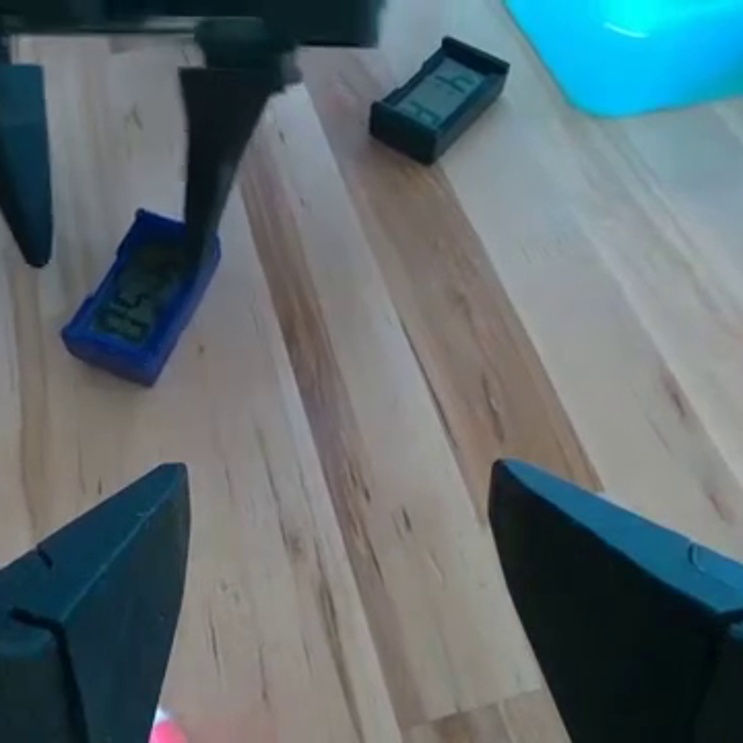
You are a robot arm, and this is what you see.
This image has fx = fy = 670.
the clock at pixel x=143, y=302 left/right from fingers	Left: 6.4cm.
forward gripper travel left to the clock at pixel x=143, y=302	14.2cm.
